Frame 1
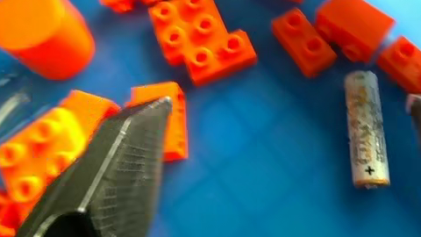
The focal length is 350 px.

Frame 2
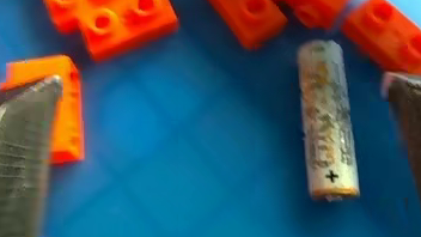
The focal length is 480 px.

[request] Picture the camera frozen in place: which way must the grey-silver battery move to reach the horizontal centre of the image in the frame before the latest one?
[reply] left
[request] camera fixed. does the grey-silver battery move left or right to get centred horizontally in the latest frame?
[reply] left
